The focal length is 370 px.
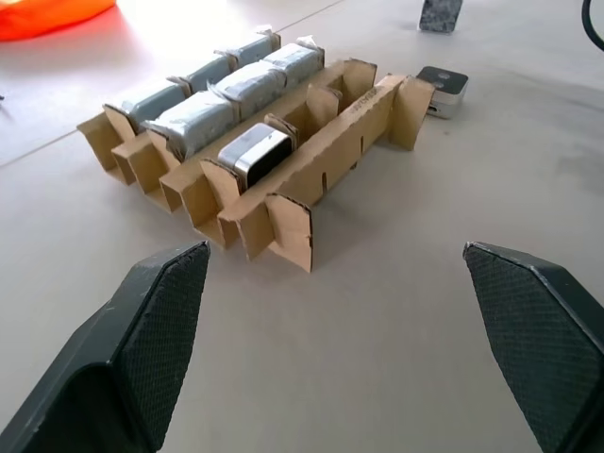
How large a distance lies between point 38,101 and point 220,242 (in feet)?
0.837

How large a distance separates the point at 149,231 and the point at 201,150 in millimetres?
60

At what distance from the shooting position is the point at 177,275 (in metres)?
0.079

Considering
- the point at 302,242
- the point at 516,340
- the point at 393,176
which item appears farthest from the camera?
the point at 393,176

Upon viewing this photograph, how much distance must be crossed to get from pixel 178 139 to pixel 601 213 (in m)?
0.263

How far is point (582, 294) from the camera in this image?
6.8cm

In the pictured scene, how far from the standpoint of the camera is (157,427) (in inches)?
2.67

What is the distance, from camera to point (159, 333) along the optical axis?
0.226ft

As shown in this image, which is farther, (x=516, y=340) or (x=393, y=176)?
(x=393, y=176)

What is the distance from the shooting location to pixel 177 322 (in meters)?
0.079

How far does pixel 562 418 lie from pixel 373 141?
0.222 meters

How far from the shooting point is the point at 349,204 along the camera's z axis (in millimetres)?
241

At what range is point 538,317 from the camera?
0.072 m

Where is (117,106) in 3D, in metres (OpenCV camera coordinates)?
(-0.116, -0.076, 0.230)

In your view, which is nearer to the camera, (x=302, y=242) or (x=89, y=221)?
(x=302, y=242)

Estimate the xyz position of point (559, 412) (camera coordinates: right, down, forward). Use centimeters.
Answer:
(4.6, 3.3, 6.5)

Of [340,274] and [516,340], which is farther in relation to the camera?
[340,274]

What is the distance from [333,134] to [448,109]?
13.2cm

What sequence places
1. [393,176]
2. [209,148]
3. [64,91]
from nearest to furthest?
[209,148], [393,176], [64,91]

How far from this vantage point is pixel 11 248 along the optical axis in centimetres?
21.5

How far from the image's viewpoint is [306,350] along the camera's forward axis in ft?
0.557

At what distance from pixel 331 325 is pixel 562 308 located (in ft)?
0.405

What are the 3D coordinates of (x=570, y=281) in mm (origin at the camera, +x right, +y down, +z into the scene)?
(52, 11, 71)
